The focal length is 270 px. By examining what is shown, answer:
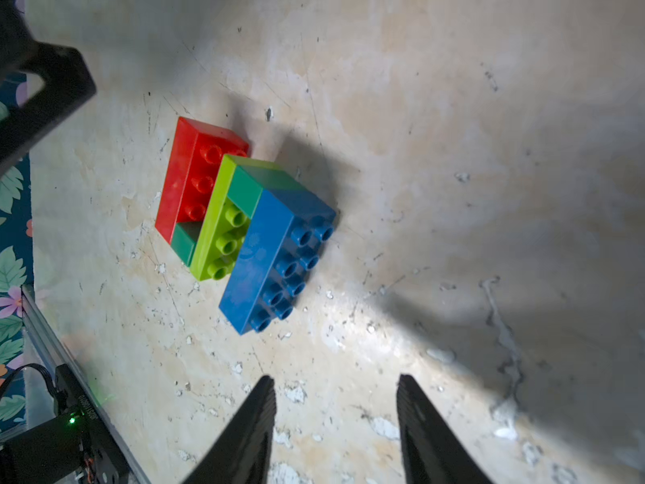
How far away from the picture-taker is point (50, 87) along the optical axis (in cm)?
8.2

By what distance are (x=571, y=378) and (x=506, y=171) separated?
67 millimetres

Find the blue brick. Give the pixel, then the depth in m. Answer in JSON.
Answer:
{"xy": [260, 255], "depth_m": 0.115}

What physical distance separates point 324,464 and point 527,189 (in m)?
0.158

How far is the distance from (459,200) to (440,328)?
4.8 cm

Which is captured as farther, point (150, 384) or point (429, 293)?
point (150, 384)

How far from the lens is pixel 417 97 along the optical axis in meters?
0.103

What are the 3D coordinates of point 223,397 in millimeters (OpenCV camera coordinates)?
(-28, 41, 78)

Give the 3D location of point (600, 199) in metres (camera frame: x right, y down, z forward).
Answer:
(0.083, -0.012, 0.079)

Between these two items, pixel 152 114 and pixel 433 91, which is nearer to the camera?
pixel 433 91

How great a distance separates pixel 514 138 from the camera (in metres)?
0.088

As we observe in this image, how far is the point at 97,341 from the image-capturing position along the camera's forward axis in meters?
0.324

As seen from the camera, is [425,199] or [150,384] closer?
[425,199]

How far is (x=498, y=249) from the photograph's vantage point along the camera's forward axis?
0.095m

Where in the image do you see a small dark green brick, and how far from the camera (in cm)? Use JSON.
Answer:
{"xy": [184, 246], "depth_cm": 14.7}

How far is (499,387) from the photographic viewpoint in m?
0.099

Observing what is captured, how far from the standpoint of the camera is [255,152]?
154 millimetres

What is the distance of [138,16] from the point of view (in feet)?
0.693
